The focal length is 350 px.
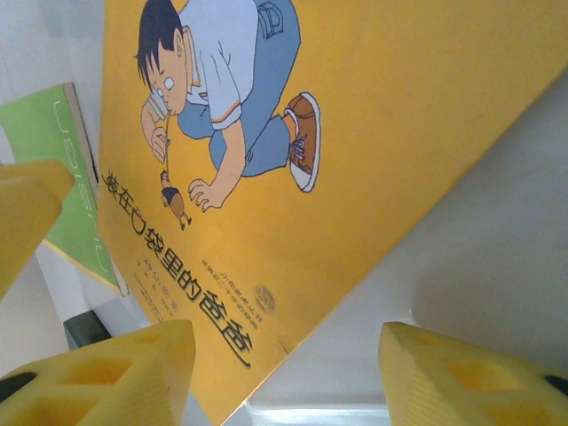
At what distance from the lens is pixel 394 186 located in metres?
0.08

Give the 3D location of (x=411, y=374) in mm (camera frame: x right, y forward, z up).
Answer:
(27, 73, -34)

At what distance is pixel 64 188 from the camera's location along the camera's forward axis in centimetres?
17.7

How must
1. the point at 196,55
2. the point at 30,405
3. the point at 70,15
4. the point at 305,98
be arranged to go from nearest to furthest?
the point at 30,405 → the point at 305,98 → the point at 196,55 → the point at 70,15

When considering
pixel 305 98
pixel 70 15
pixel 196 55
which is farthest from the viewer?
pixel 70 15

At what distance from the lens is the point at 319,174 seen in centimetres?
9.6

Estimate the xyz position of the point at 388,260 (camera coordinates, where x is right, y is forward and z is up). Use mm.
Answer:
(29, 94, -13)

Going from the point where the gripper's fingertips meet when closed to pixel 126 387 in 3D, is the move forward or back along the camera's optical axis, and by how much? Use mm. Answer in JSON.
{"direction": "back", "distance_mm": 34}

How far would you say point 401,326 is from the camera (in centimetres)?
8.5

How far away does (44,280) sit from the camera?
544mm

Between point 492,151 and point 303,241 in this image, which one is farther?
point 303,241

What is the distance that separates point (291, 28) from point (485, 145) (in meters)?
0.06

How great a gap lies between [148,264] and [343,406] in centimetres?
12.6

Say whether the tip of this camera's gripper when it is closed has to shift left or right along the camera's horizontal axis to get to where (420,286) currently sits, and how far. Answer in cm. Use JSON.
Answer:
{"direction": "right", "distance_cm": 3.4}

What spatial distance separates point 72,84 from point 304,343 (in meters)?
0.21

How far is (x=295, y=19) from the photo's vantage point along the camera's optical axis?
0.09m

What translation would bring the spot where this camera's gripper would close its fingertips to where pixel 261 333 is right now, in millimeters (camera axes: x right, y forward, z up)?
(-10, 43, -13)

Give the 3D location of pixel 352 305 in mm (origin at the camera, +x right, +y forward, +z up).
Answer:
(22, 108, -29)

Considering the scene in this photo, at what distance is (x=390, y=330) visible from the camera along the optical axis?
0.09 meters

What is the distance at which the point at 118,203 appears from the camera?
20.1 centimetres

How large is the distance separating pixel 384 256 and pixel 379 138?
30 millimetres

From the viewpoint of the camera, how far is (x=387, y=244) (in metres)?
0.09

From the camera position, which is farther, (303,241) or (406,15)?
(303,241)

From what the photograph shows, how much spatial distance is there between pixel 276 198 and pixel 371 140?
0.124 ft

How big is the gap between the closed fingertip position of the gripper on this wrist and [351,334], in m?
0.03

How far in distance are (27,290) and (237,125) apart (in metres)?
0.58

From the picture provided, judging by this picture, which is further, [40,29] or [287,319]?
[40,29]
